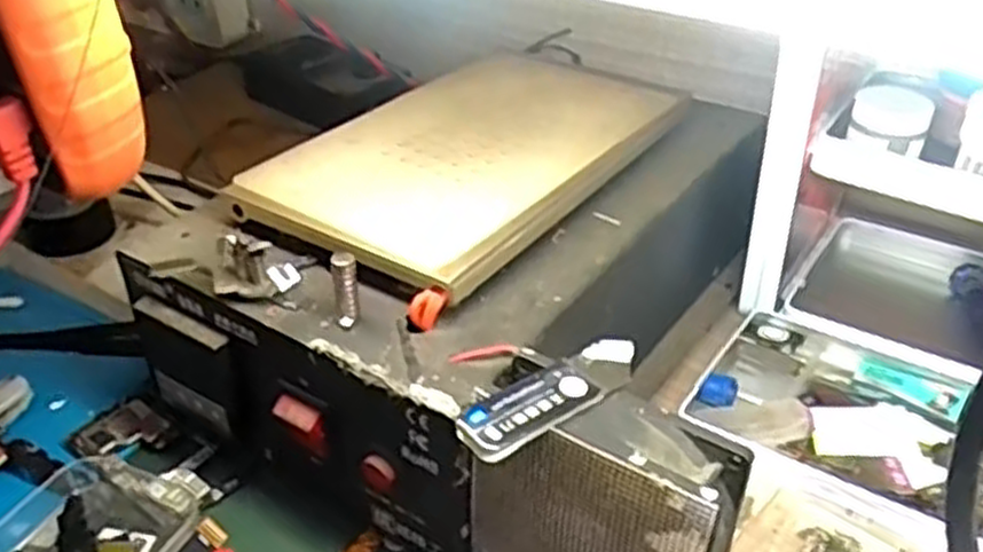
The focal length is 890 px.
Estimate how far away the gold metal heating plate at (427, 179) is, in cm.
37.4
